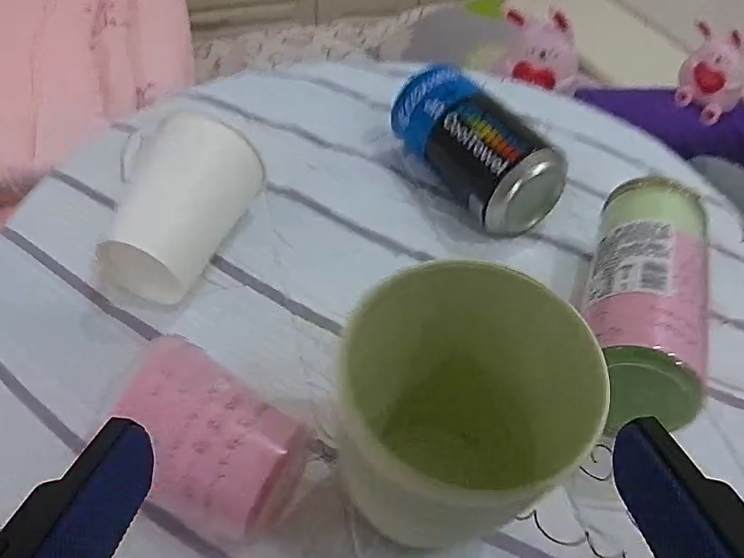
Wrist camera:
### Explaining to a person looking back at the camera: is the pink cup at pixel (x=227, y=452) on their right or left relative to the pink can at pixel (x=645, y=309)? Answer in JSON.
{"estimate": "right"}

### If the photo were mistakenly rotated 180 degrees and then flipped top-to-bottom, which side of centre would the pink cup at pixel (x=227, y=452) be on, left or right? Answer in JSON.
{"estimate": "right"}

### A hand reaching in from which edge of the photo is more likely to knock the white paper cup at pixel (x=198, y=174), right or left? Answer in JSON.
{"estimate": "left"}

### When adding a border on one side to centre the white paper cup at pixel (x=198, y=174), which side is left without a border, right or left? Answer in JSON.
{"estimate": "right"}

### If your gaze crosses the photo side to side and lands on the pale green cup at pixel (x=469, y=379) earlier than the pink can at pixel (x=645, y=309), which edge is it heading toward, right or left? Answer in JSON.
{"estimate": "right"}

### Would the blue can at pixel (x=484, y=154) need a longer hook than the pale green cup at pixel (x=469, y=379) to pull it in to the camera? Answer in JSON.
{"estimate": "yes"}

